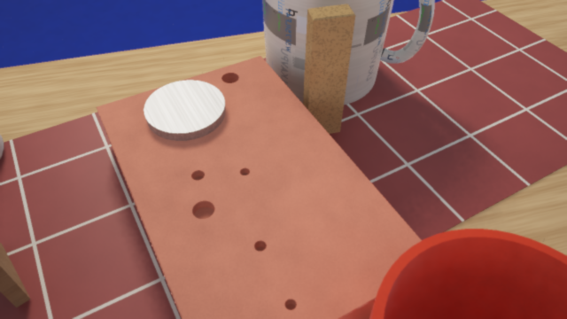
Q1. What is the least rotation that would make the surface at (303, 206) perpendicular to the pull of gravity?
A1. 0 deg.

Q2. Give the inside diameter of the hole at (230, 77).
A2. 1.2 cm.

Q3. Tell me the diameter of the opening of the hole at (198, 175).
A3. 0.7 cm.

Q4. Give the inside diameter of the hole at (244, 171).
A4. 0.6 cm.

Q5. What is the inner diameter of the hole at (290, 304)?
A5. 0.5 cm.

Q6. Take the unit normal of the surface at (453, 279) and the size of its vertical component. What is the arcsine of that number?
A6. 3 deg.

